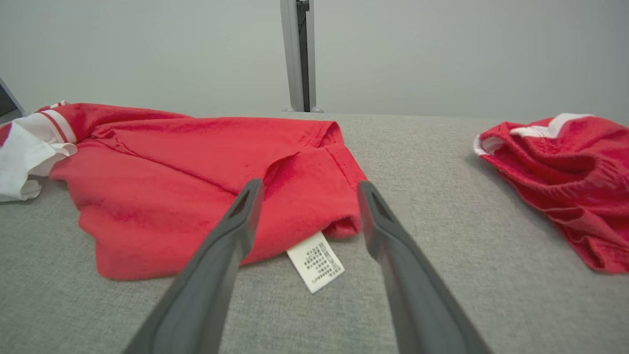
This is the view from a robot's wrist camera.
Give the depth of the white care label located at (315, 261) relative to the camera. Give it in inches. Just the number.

5.9

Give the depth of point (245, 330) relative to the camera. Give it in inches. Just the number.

4.9

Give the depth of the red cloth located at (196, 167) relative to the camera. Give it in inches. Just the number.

8.1

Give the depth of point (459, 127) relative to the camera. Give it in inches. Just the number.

12.1

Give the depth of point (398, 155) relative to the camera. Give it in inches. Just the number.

9.7

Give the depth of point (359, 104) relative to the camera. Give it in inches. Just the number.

25.1

